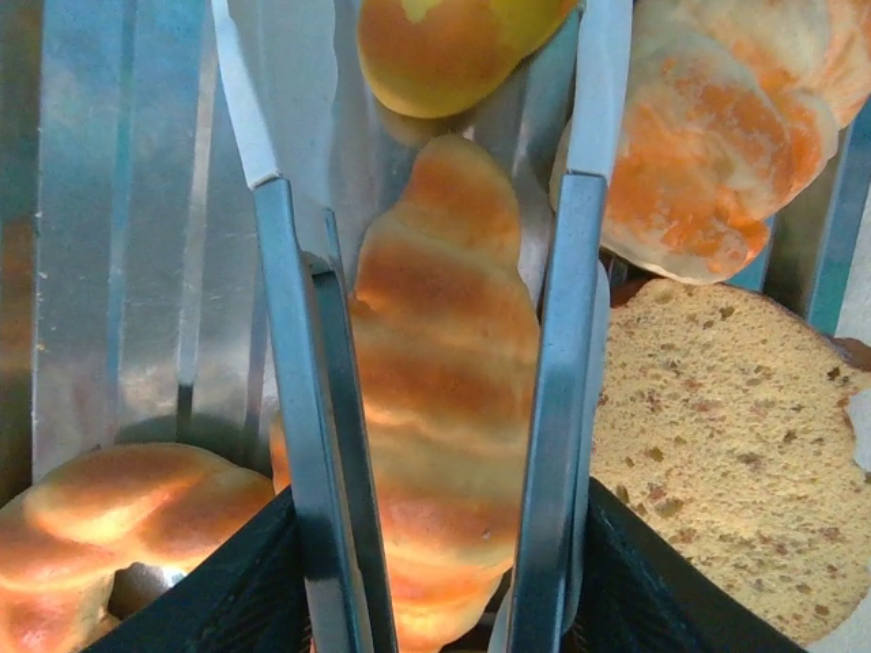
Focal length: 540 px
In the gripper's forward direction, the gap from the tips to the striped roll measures 33 mm.
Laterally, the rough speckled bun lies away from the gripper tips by 79 mm right.
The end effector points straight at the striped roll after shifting 2 mm left and 8 mm up.
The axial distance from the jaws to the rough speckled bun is 41 mm.
